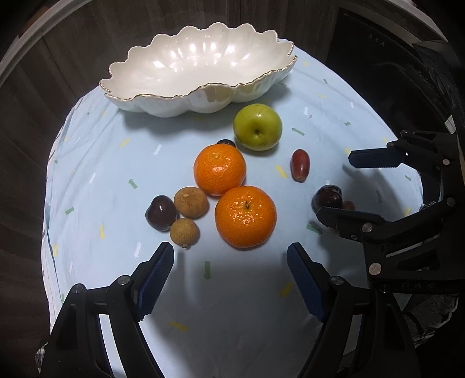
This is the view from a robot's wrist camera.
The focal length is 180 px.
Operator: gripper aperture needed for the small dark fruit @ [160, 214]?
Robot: Close to 1.0 inches.
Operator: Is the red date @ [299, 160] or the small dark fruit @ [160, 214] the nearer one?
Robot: The small dark fruit is in front.
